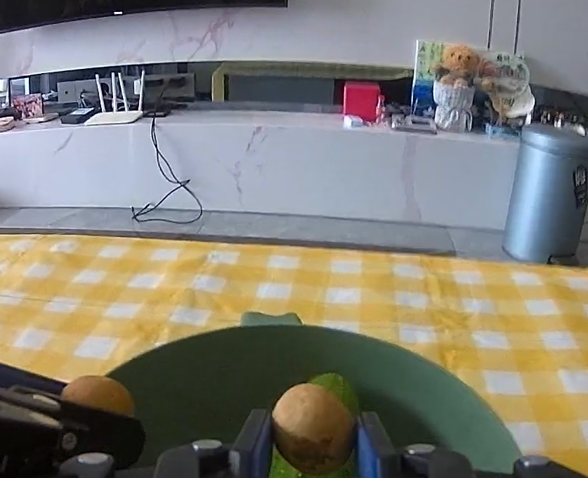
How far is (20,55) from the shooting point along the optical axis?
1.895m

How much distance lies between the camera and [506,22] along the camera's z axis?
1659 millimetres

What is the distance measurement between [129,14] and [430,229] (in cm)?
129.9

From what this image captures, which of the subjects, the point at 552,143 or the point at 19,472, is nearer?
the point at 19,472

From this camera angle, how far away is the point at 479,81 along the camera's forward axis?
1.681 m

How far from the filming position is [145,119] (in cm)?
177.6

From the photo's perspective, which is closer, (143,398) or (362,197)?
(143,398)

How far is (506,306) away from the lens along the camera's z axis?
1.479 ft

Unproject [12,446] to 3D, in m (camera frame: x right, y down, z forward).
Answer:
(-0.054, 0.038, 0.084)

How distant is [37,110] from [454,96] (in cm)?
162.1

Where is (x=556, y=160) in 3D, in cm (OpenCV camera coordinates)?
(73.0, -23.7, 134.6)

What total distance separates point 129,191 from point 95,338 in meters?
1.470

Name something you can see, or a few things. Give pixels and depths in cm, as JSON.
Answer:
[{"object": "TV bench", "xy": [218, 156], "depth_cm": 171.4}]

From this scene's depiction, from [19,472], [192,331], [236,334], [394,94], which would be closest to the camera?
[19,472]

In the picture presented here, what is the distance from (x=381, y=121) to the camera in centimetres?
173.7

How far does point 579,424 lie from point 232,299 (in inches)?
11.70

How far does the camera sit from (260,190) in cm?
174.1

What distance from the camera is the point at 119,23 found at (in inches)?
71.16
